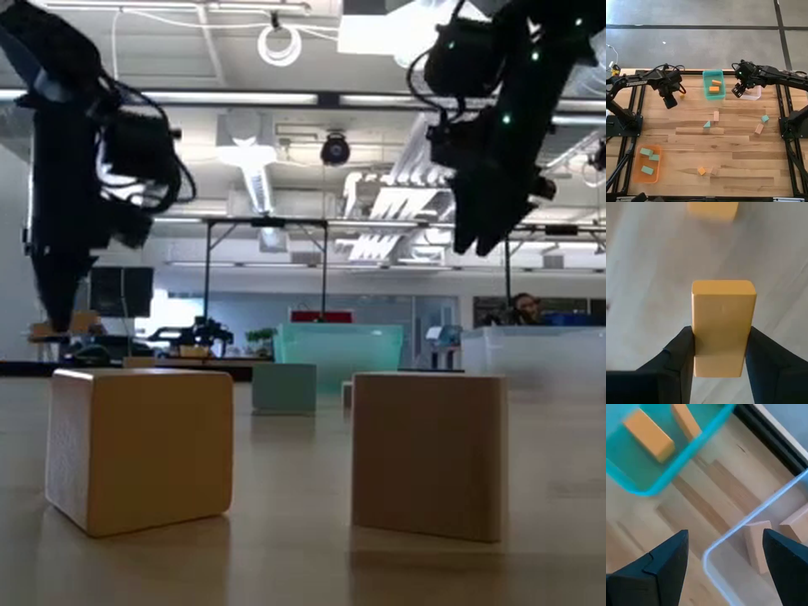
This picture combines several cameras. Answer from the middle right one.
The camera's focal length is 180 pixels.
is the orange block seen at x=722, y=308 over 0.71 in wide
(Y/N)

Y

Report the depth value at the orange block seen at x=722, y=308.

The depth is 3.3 in.

